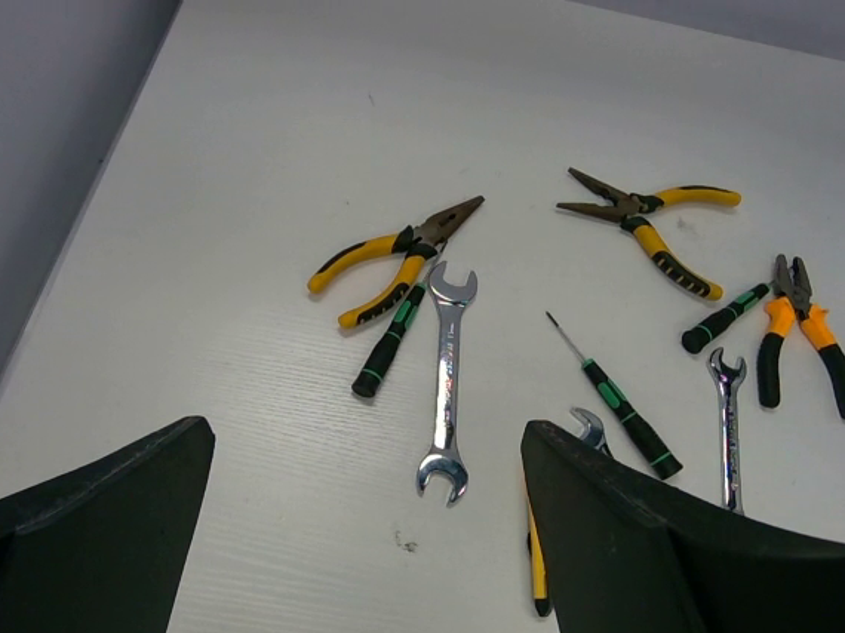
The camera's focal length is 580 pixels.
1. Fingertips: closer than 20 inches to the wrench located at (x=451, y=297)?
Yep.
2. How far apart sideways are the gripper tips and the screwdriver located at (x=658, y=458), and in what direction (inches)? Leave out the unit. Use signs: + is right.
+7.5
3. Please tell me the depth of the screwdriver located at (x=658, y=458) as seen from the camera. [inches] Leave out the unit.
15.5
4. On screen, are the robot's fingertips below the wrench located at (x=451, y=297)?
Yep.
